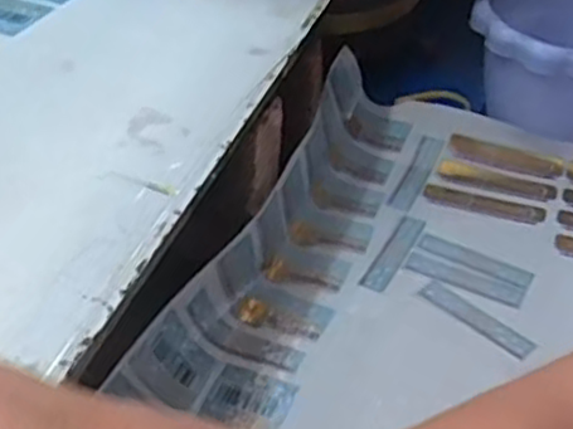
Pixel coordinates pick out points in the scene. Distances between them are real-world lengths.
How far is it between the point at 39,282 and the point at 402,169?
345 millimetres

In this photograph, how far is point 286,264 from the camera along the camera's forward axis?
57.9 cm

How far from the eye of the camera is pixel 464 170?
2.179 feet

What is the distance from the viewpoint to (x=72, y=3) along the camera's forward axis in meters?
0.59

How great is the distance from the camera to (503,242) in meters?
0.61

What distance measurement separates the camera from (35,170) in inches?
18.15

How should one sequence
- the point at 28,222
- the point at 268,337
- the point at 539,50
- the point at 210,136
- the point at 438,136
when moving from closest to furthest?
the point at 28,222 → the point at 210,136 → the point at 268,337 → the point at 539,50 → the point at 438,136

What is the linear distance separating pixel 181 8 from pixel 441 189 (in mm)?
234

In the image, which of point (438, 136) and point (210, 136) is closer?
point (210, 136)

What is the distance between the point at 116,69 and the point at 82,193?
0.380 feet

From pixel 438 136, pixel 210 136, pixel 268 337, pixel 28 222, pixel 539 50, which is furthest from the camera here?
pixel 438 136

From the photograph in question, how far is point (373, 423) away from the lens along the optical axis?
1.603 ft

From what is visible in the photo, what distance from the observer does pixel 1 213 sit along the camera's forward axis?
431 millimetres

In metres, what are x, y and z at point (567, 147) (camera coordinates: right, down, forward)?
(0.224, -0.053, 0.659)

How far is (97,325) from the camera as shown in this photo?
37.6 centimetres

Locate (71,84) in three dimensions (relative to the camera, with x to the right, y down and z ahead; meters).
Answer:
(-0.126, -0.077, 0.524)

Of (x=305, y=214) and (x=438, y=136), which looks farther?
(x=438, y=136)

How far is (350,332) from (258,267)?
73 millimetres

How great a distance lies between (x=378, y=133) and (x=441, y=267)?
0.497 feet

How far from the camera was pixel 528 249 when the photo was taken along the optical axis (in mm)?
601

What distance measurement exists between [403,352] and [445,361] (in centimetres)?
2.6

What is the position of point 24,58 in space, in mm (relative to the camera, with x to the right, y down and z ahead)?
(-160, -97, 548)

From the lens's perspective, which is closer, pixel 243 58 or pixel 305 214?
pixel 243 58
